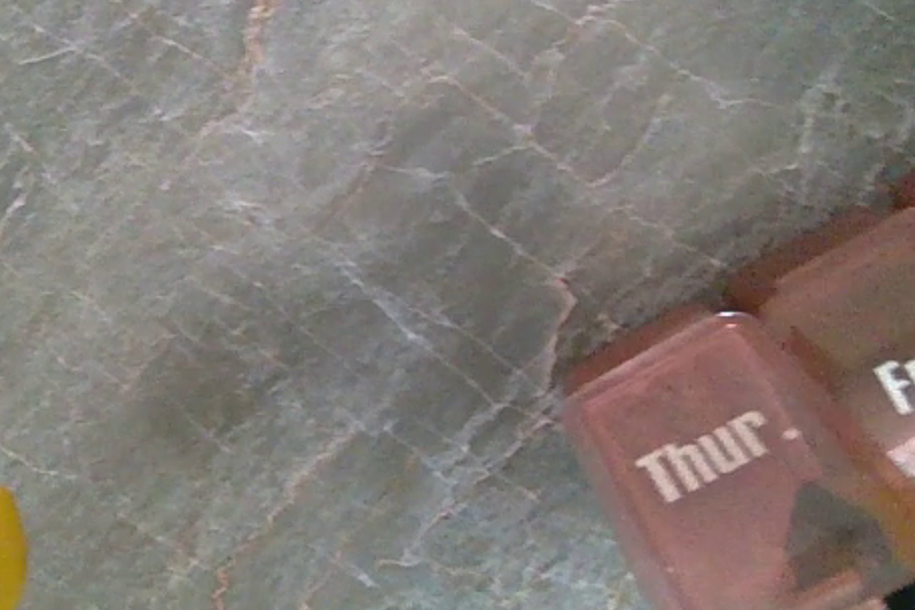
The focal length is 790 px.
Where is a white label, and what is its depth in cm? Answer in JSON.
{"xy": [680, 470], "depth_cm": 10.5}
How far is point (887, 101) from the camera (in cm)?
11.9
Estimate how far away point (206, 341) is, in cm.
13.3
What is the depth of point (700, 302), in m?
0.124
